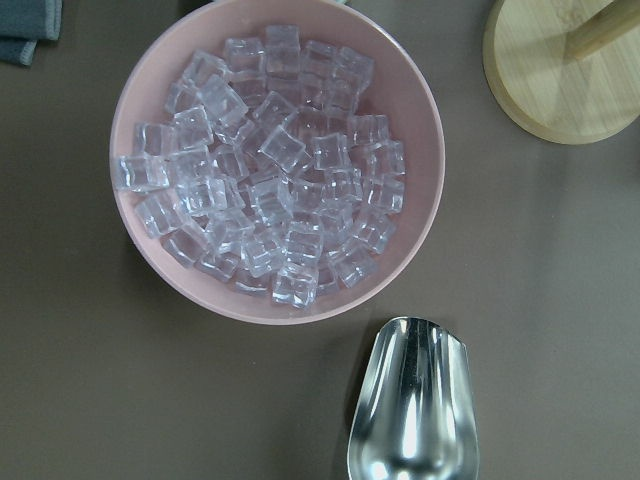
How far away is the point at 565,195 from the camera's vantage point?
0.386 metres

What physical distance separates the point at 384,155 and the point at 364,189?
0.027m

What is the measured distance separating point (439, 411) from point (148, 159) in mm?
275

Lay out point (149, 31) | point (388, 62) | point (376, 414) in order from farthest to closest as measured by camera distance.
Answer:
point (149, 31)
point (376, 414)
point (388, 62)

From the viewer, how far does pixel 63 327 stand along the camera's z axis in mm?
363

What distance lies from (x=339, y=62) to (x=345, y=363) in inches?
9.01

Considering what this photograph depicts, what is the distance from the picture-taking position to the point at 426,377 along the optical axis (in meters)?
0.357

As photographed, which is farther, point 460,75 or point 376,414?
point 460,75

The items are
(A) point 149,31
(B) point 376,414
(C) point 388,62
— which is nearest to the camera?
(C) point 388,62

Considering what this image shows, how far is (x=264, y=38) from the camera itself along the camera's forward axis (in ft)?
1.002

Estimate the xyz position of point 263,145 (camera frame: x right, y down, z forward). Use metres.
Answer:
(-0.039, -0.064, 0.317)

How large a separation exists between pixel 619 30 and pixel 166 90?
1.030 feet

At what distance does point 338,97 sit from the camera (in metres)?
0.328

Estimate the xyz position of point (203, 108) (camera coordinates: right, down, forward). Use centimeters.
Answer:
(-7.6, -8.4, 29.9)

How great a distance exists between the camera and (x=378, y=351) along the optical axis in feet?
1.158

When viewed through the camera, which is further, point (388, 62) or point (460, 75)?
point (460, 75)

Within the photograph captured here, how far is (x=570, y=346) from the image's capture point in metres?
0.386

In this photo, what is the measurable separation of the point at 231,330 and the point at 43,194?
182 millimetres

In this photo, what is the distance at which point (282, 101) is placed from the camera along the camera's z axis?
329 mm

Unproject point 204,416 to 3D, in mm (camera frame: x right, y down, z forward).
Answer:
(-93, 142, 368)

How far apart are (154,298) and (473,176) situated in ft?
0.908

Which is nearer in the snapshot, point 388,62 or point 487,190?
point 388,62

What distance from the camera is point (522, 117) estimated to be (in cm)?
37.7
